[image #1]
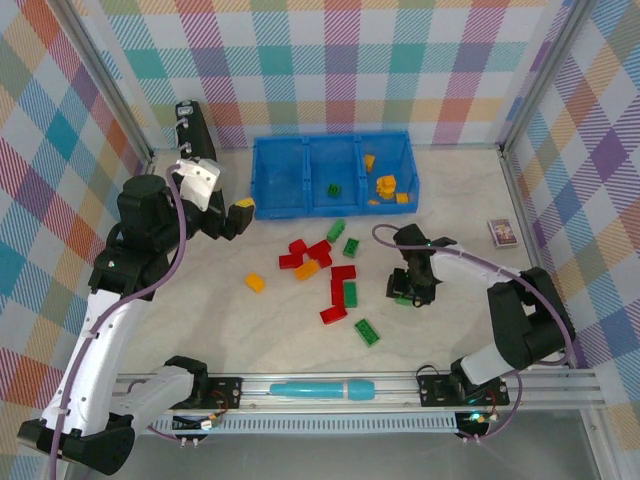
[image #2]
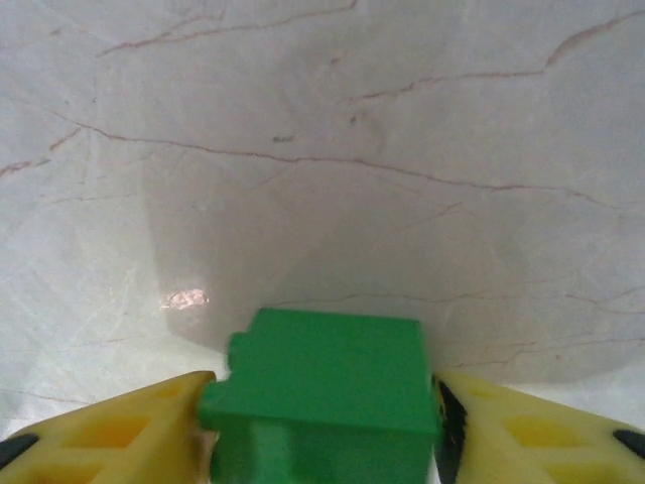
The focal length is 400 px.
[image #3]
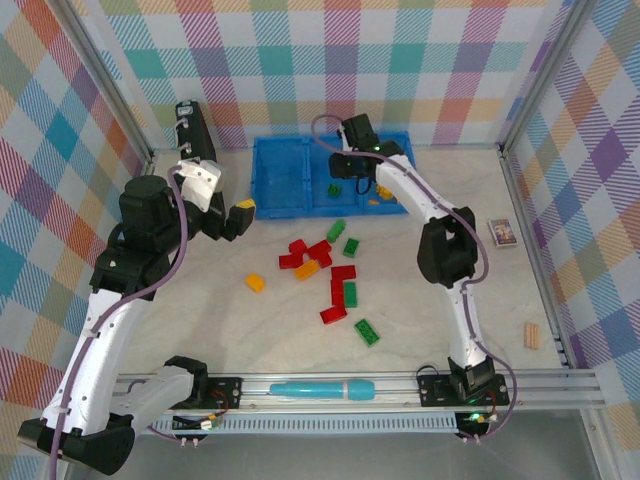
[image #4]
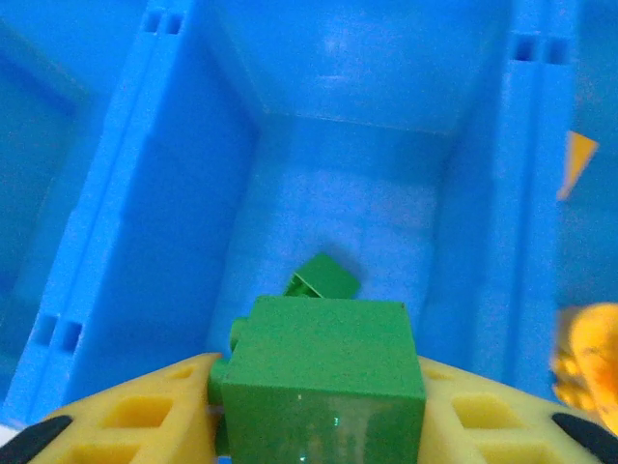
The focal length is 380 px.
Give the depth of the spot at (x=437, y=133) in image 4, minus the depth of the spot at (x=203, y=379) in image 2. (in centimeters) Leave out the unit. 14.3
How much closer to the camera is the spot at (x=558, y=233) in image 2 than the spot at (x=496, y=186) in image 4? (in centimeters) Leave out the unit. 4.5
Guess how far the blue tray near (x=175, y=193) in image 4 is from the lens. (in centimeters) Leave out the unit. 17.9
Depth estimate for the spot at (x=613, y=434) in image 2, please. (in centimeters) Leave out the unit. 6.2
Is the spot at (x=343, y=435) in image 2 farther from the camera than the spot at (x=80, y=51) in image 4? no
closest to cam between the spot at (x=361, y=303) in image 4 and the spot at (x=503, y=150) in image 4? spot at (x=361, y=303) in image 4
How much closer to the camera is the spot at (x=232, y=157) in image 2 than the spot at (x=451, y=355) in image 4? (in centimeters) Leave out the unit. 5.5
